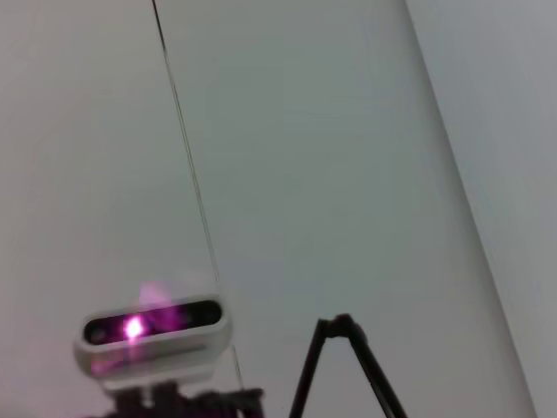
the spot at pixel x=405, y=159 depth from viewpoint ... 32.5 in
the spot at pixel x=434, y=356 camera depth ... 30.8 in
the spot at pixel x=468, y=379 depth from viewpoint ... 30.9 in
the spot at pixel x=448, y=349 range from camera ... 31.0 in
